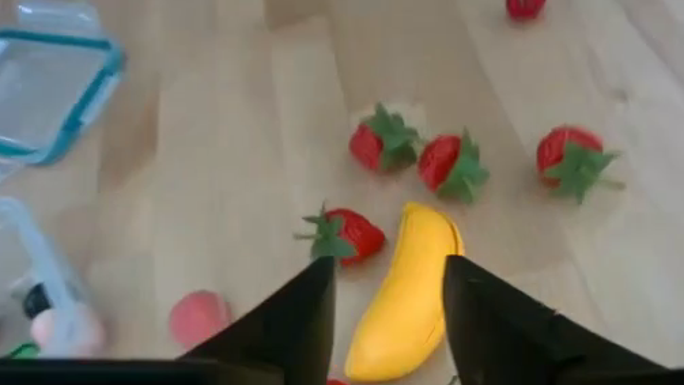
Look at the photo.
Q: Could you estimate how far the surface at (4,276) is from the camera in inches? Leave out the unit.
A: 11.2
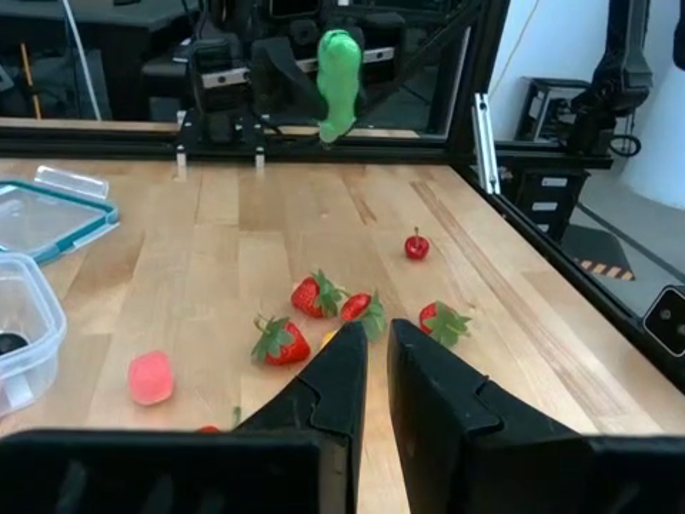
Q: Could you estimate how far the surface at (524,264) is from the camera in inches? Leave out the unit.
A: 19.4
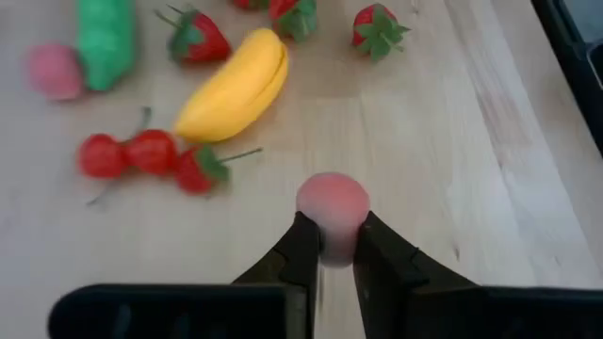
Q: Could you estimate how far the surface at (274,100) is from the camera in inches? Leave out the unit.
A: 8.2
